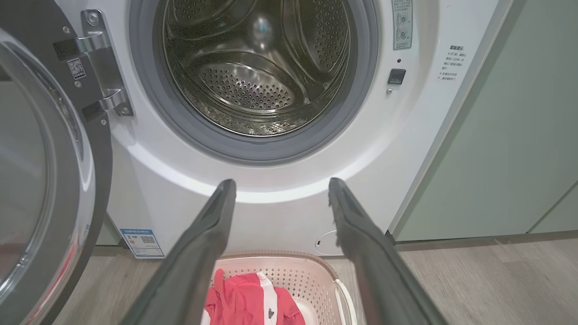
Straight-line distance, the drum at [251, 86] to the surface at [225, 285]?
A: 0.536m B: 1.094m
A: 0.536m
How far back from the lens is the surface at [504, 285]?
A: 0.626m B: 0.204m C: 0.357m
A: 0.626m
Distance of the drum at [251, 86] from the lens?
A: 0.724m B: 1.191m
A: 0.724m
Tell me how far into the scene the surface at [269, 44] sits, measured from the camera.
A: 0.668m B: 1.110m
A: 0.668m
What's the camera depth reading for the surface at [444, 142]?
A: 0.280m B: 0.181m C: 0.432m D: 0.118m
C: 0.432m
